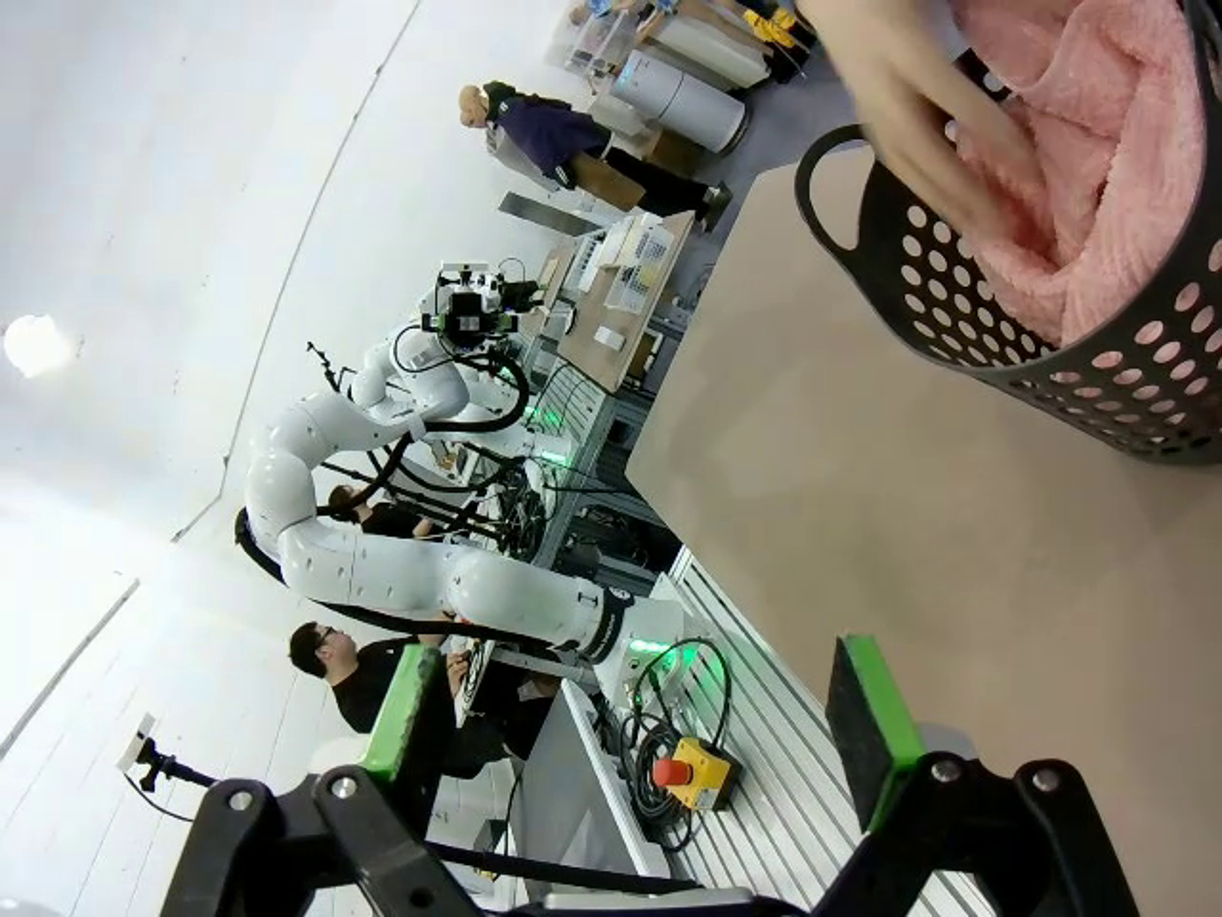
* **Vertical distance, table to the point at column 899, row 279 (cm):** 19
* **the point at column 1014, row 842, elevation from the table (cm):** 31
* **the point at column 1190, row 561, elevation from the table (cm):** 0
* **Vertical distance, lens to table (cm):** 41
